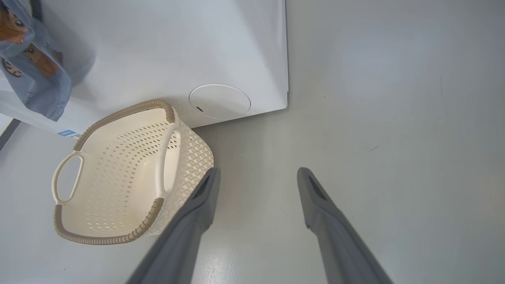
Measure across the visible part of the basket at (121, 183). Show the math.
Real size ~ 25.7 cm
Edge pixels: (76, 242), (177, 113)
Size in pixels = sqrt((177 - 76)**2 + (242 - 113)**2) = 164 px
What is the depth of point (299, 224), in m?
0.283
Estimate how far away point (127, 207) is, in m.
0.433
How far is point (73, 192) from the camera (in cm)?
36.4
